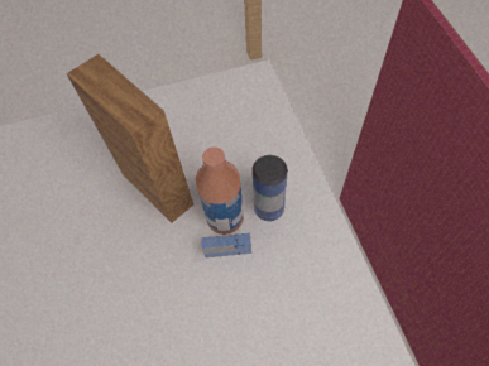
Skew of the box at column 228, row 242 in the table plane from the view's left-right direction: 5°
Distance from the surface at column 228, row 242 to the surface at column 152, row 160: 18 cm
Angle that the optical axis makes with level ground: 60°
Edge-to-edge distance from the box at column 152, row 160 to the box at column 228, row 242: 7 cm
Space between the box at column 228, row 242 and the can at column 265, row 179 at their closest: 4 cm
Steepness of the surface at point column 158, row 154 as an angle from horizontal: 90°
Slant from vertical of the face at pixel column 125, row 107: 90°
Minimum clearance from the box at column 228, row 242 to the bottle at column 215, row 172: 2 cm
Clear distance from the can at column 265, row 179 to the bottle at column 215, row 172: 2 cm
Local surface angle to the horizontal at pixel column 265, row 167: 0°
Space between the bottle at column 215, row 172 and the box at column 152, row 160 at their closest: 3 cm
